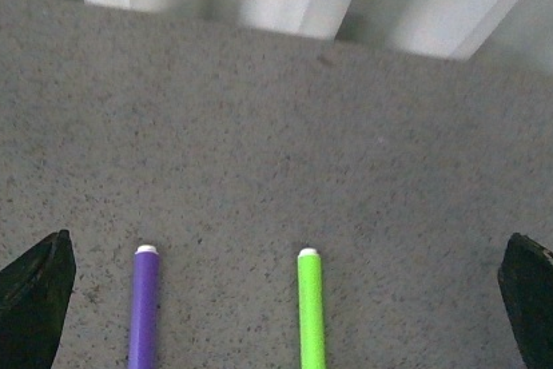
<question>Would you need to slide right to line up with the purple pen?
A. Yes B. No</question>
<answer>B</answer>
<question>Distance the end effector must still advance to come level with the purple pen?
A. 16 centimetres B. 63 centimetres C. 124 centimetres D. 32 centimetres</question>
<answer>A</answer>
